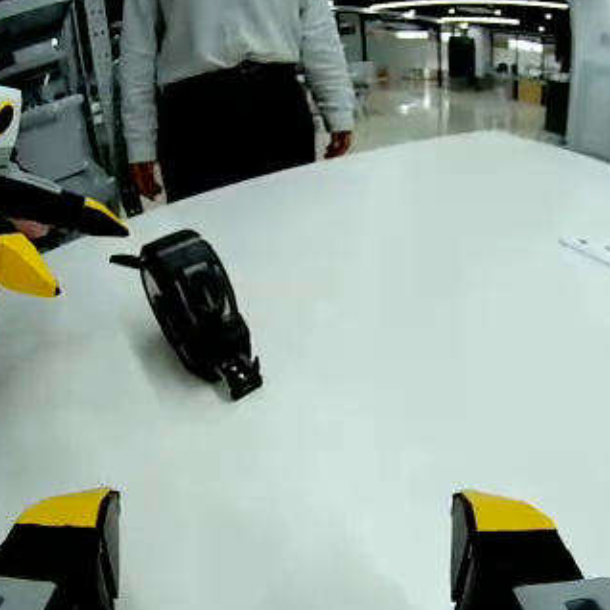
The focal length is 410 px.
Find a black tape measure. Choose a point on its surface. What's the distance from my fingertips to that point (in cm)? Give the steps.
Where the fingertips would meet: at (301, 478), depth ≈ 12.5 cm
Black tape measure: at (187, 281), depth ≈ 25.6 cm
Forward = object depth - fingertip depth = 25.6 - 12.5 = 13.1 cm
Right of the fingertips ≈ -7.0 cm
Down from the fingertips ≈ -6.9 cm
Distance = √(forward² + right² + down²) = √(13.1² + (-7.0)² + (-6.9)²) = 16.4 cm
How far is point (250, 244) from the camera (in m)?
0.453
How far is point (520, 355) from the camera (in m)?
0.247
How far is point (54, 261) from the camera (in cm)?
49.9
